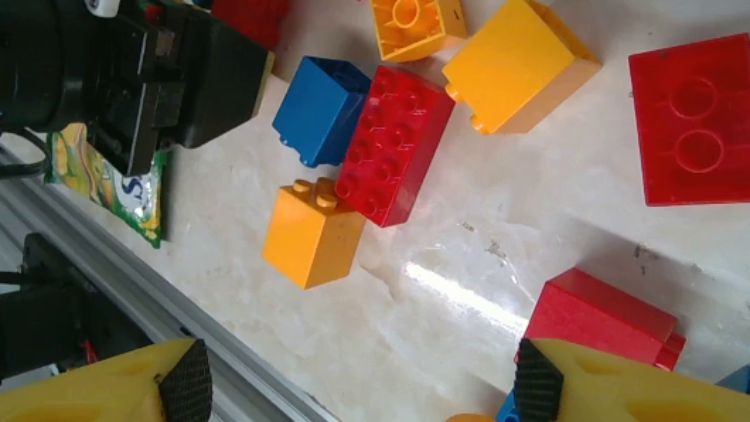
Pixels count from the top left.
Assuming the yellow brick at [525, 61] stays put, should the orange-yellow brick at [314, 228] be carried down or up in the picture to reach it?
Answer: up
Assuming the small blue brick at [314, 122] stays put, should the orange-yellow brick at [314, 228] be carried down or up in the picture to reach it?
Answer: up
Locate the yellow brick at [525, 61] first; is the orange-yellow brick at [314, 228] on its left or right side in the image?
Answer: left
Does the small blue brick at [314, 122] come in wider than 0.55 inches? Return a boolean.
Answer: true
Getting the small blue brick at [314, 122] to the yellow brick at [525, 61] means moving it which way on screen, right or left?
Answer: right
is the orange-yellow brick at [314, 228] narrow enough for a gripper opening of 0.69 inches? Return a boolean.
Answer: false
